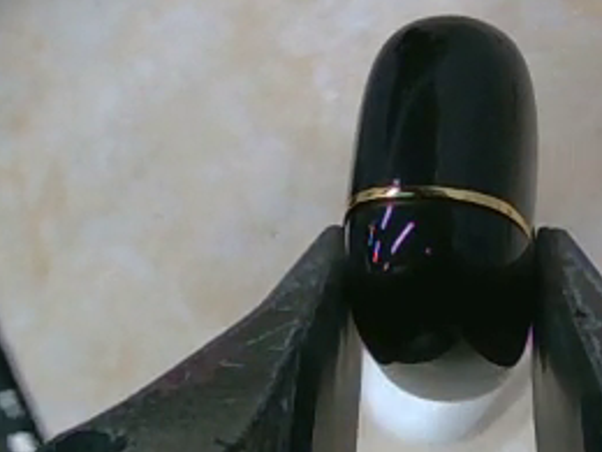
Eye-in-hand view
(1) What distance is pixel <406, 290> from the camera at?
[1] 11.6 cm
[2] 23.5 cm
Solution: [1] 11.6 cm
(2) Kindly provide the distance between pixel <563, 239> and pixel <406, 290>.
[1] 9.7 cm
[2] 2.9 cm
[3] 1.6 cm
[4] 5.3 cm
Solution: [2] 2.9 cm
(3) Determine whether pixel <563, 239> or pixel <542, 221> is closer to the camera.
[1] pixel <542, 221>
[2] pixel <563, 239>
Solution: [2] pixel <563, 239>
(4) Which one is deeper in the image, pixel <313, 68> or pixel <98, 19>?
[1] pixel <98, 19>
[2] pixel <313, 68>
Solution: [1] pixel <98, 19>
